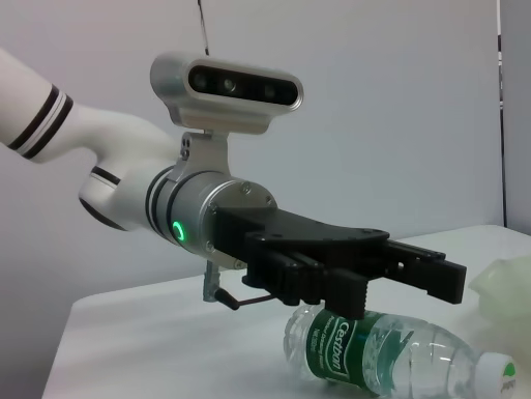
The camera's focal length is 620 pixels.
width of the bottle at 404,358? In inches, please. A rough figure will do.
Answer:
Maybe 2 in.
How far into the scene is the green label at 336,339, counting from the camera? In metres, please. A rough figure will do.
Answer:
It's roughly 0.46 m from the lens.
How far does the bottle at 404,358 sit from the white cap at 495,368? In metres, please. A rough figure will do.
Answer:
My estimate is 0.06 m.
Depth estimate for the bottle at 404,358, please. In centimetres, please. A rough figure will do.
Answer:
43 cm.
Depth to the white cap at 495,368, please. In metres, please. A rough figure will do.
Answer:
It's 0.41 m away.
